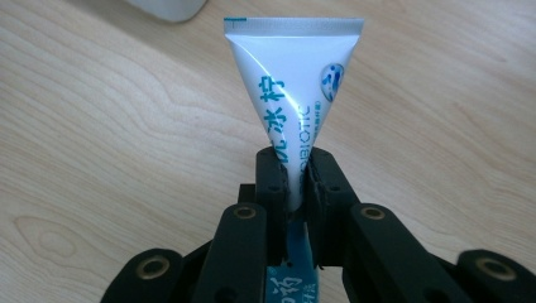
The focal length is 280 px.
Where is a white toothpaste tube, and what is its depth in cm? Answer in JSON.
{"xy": [291, 51], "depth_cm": 7.8}
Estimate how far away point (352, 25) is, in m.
0.08
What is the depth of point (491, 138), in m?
0.21
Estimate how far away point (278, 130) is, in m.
0.09
